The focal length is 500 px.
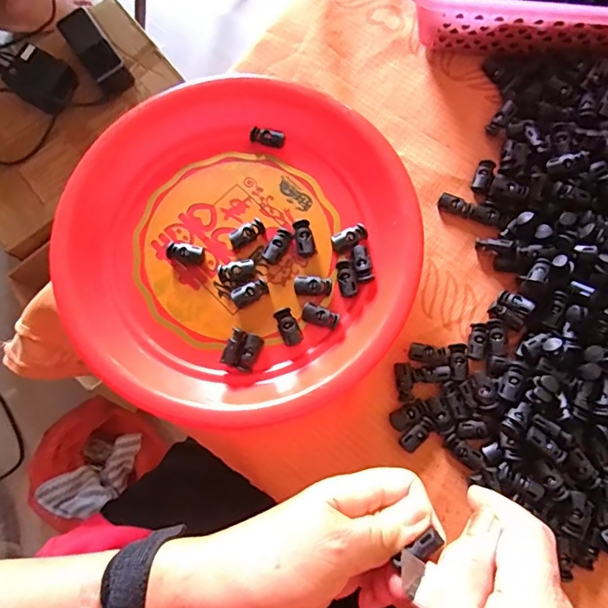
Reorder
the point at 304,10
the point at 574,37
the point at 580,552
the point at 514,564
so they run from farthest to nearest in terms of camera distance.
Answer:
the point at 304,10 > the point at 574,37 > the point at 580,552 > the point at 514,564

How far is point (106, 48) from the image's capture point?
0.785 m

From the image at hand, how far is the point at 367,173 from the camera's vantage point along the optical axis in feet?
1.221

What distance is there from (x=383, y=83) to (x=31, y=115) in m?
0.625

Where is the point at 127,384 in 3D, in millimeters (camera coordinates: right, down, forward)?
(-118, 54, 332)

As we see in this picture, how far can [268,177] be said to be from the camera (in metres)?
0.388

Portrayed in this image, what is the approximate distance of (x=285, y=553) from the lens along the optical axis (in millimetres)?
234

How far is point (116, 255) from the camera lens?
378 mm

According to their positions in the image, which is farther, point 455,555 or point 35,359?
point 35,359

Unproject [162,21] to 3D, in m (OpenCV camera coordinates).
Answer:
(-0.299, -0.596, 1.046)

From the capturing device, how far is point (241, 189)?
386 mm

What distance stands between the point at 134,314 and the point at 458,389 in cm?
24.0

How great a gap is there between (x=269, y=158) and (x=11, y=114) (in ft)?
1.989

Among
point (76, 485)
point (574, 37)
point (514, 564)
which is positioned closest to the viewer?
point (514, 564)

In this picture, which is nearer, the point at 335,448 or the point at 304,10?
the point at 335,448

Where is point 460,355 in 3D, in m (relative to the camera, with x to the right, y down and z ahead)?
(0.113, 0.037, 0.359)

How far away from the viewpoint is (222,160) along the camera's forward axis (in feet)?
1.289

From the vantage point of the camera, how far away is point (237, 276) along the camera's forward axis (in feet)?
1.188

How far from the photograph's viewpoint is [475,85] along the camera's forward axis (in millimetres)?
420

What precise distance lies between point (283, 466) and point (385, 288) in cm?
14.4

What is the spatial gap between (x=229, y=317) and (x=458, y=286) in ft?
0.575

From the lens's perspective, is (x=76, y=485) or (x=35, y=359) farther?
(x=76, y=485)

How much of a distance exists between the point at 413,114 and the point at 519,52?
99mm
